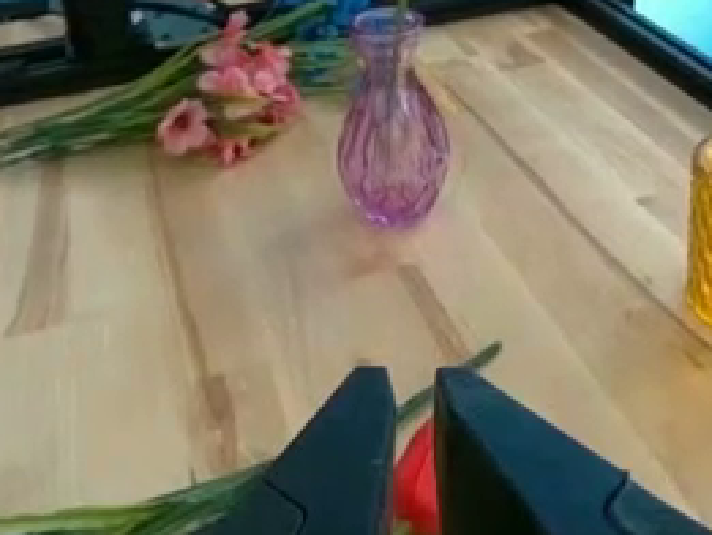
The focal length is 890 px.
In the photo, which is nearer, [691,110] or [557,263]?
[557,263]

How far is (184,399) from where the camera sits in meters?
0.390

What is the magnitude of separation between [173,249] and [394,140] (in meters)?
0.136

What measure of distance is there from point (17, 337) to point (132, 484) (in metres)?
0.123

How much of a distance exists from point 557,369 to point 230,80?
0.914 feet

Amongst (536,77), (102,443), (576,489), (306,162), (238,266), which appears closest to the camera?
(576,489)

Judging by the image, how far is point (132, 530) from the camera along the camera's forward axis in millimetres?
306

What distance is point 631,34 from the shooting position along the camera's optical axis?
0.645 meters

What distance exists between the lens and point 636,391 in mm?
374

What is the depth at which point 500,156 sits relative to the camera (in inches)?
21.21

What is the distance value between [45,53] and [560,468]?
687mm

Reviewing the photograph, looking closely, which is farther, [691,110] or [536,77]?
[536,77]

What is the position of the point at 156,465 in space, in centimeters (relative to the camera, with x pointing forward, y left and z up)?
(36.2, 8.2, -8.1)

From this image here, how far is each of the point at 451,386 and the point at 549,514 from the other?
0.032 meters

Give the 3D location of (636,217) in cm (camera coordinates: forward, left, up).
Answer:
(47.6, -15.0, 2.7)

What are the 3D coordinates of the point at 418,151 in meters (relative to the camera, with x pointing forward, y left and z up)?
(0.460, -0.032, 0.060)

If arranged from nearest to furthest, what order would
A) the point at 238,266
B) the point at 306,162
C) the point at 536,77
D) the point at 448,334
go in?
the point at 448,334, the point at 238,266, the point at 306,162, the point at 536,77

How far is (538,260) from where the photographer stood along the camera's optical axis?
45.4cm

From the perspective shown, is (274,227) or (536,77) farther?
(536,77)

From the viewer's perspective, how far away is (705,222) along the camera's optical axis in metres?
0.383

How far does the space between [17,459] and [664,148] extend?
0.395 metres

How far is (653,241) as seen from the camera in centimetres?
45.9

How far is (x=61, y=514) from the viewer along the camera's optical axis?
0.332m
